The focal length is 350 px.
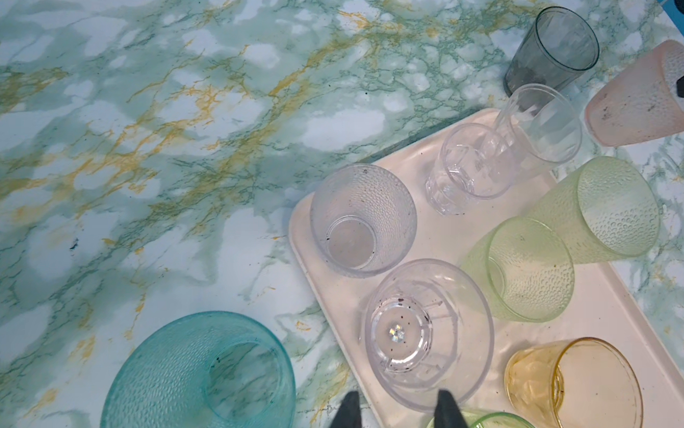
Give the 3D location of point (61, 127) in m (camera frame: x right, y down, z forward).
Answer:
(-0.222, -0.066, 0.321)

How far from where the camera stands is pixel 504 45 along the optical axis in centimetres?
40.3

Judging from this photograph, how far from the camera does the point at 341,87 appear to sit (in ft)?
1.18

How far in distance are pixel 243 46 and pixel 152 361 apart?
27.9 centimetres

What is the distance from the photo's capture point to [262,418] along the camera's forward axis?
10.47 inches

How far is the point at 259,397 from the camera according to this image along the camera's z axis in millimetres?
278

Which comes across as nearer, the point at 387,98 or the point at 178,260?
the point at 178,260

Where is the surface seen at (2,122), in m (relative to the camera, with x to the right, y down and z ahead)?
(-0.259, -0.067, 0.318)

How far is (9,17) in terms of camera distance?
0.34 m

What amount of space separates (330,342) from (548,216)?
0.20 meters

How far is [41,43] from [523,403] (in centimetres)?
48.5

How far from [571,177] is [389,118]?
7.06 inches

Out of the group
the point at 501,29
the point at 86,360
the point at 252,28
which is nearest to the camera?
the point at 86,360

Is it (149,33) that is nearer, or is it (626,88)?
(626,88)

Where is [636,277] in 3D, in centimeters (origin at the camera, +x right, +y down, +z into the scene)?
(31.6, 6.5, 33.2)

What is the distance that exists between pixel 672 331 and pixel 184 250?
47.7 centimetres

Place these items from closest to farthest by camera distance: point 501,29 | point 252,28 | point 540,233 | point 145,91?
point 540,233 → point 145,91 → point 252,28 → point 501,29

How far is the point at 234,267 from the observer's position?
0.991ft

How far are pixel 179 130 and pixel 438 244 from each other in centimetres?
25.0

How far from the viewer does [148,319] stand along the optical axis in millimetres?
286

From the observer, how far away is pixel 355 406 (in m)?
0.09

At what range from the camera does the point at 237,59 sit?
14.04 inches

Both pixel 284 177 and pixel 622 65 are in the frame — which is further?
pixel 622 65
